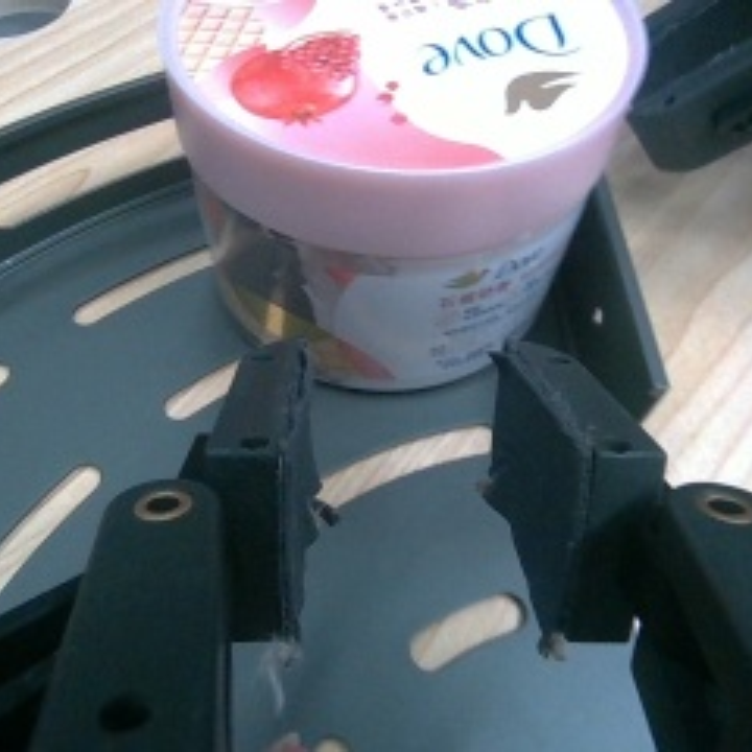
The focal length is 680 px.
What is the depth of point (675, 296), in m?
0.192
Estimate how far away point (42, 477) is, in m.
0.158
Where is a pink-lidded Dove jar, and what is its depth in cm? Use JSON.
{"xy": [399, 123], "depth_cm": 11.9}
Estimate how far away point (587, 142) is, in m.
0.121
